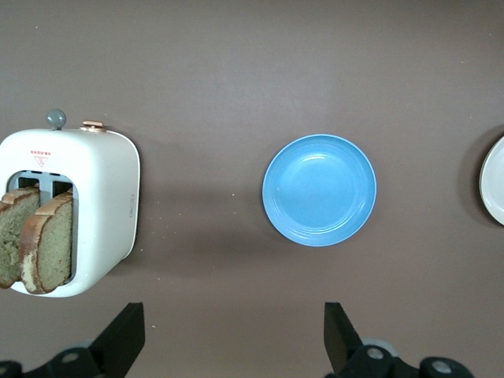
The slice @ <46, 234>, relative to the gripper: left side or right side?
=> left
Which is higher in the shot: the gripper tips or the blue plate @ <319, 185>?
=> the blue plate @ <319, 185>
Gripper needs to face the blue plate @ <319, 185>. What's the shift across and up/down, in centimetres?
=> right: 12.5, up: 4.1
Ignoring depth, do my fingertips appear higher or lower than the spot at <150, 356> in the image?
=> higher
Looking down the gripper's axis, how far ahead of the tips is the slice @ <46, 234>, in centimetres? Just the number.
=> 17.1
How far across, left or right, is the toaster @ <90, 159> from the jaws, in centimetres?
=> left: 19.8
